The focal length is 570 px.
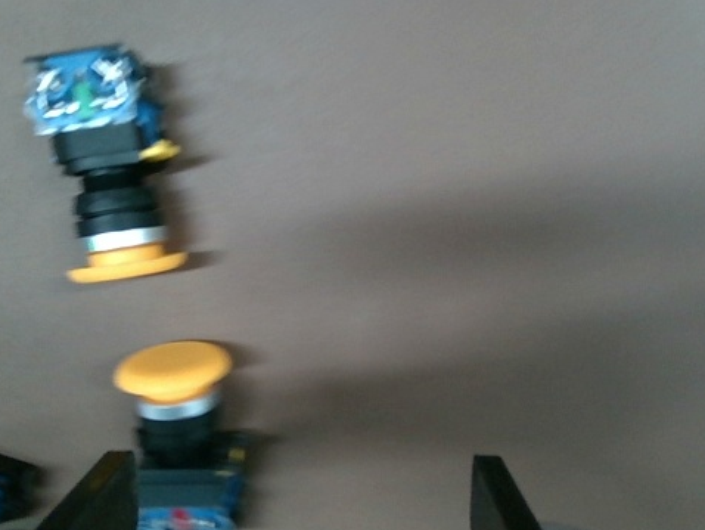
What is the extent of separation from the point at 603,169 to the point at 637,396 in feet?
0.291

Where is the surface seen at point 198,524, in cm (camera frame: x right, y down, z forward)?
(-5.6, 9.4, 20.7)

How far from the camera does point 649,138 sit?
0.674ft

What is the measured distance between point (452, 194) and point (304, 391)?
95mm

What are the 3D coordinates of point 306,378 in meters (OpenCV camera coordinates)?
(-0.018, 0.044, 0.223)

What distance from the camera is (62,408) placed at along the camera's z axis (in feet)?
0.746

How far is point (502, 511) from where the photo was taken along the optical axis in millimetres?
120

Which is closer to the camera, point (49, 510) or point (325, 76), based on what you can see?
point (325, 76)

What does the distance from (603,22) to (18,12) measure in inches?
8.29

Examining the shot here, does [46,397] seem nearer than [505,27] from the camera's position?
No

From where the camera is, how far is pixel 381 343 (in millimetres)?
220

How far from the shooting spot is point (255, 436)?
0.745ft

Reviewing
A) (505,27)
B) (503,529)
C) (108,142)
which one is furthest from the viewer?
(505,27)

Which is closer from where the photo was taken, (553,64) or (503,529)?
(503,529)

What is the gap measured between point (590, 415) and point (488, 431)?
4.0 centimetres

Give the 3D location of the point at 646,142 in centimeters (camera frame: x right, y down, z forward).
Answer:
(10.7, -4.4, 20.6)

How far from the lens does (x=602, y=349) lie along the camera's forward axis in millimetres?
218

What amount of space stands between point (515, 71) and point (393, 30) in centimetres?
4.6

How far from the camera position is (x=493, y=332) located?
21.8 cm

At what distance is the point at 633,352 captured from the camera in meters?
0.218

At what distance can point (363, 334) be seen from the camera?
21.9 cm

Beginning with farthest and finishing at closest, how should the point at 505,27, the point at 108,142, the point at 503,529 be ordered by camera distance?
1. the point at 505,27
2. the point at 108,142
3. the point at 503,529

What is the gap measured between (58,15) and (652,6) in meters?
0.213
